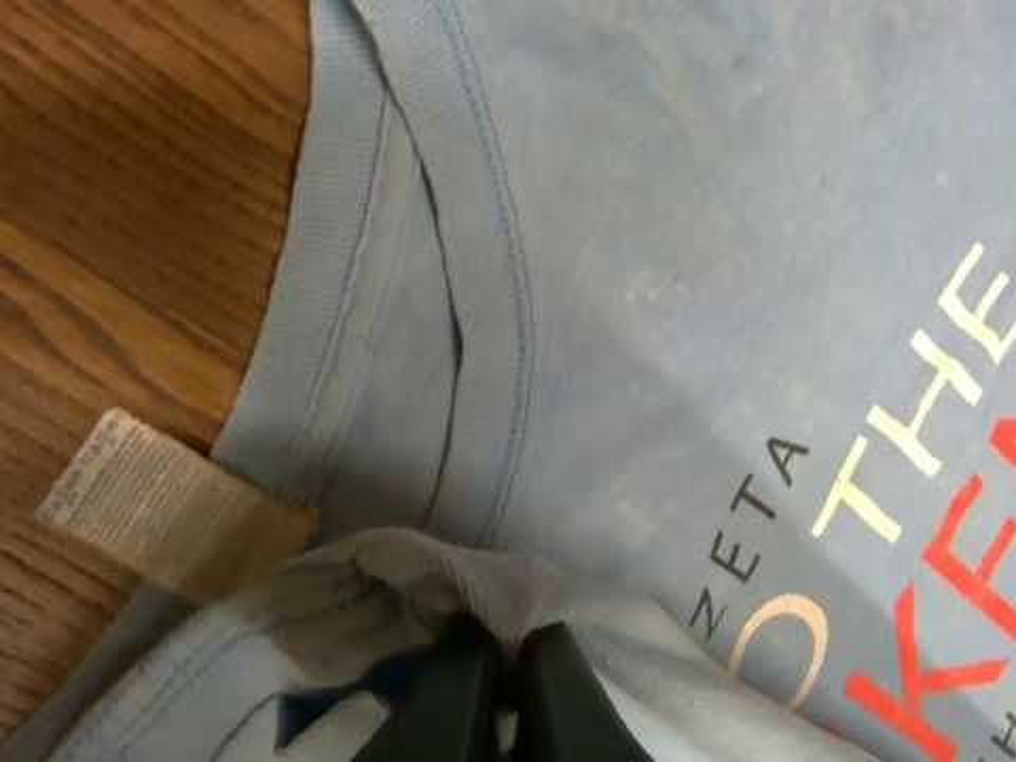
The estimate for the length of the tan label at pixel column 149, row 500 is 4.5 cm.
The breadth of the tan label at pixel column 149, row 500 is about 2.7 cm.
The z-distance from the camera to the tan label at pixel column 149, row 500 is 14.1 cm.
